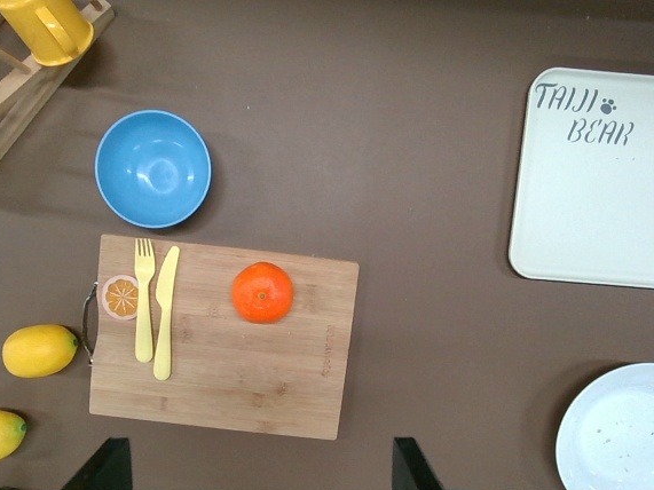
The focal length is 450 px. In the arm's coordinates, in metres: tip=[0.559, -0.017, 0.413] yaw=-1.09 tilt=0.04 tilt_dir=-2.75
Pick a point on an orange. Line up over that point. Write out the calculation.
Orange: pixel (262, 286)
Spot straight below the gripper: (283, 294)
Gap right in the image ≈ -0.024 m
Gap up in the image ≈ 0.010 m
Image right, in the arm's axes = (cos(yaw), sin(yaw)) = (cos(-1.09), sin(-1.09)) = (0.462, -0.887)
Image up, in the arm's axes = (-sin(yaw), cos(yaw)) = (0.887, 0.462)
Move = gap right × image right + gap up × image up = -0.024 × (0.462, -0.887) + 0.010 × (0.887, 0.462) = (-0.002, 0.026) m
Goal = tip + move = (0.559, -0.017) + (-0.002, 0.026) = (0.557, 0.009) m
Length of the move = √((-0.002)² + 0.026²) = 0.026 m
Already lined up (within 0.02 m)? 0.026 ≥ 0.02, so no
